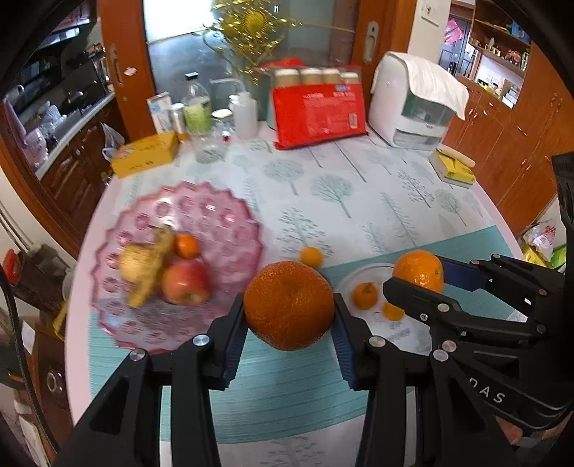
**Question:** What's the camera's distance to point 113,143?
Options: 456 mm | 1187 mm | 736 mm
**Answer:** 1187 mm

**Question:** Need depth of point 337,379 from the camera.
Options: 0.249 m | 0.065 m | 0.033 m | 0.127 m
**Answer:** 0.249 m

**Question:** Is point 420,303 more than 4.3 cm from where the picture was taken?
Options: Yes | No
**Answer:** Yes

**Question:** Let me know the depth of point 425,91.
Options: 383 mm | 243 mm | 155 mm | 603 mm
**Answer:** 383 mm

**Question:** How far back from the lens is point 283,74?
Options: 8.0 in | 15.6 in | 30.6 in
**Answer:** 15.6 in

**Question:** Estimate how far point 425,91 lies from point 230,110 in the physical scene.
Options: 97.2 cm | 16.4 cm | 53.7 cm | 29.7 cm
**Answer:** 53.7 cm

